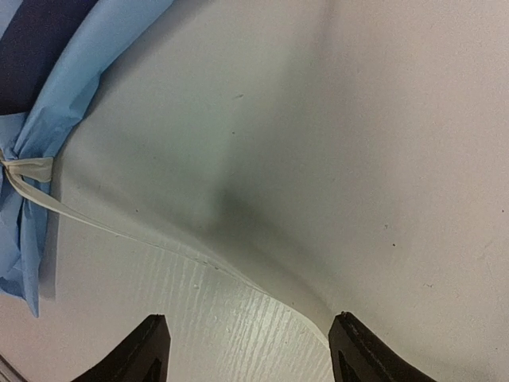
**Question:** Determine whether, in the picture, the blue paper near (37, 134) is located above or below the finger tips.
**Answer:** above

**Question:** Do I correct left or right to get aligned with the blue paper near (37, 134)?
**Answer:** left

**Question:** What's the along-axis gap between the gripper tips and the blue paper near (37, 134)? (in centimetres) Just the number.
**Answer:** 9.6

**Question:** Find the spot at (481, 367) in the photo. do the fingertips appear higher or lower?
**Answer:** higher

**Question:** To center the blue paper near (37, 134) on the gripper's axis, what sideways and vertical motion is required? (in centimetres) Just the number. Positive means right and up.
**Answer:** [-15.4, 5.5]

